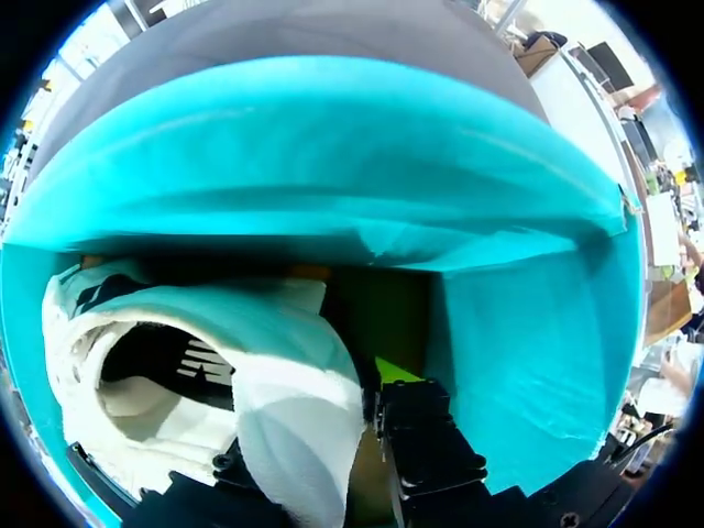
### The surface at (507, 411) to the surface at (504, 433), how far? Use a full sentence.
The vector from the surface at (507, 411) to the surface at (504, 433) has a length of 0.4in.

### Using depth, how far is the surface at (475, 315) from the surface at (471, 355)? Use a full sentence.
As the crow flies, the surface at (475, 315) to the surface at (471, 355) is 0.8in.

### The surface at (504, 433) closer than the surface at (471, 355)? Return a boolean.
True

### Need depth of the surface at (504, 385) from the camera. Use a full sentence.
The surface at (504, 385) is at a depth of 2.7in.

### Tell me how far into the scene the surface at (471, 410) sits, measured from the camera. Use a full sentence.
The surface at (471, 410) sits 3.4in from the camera.

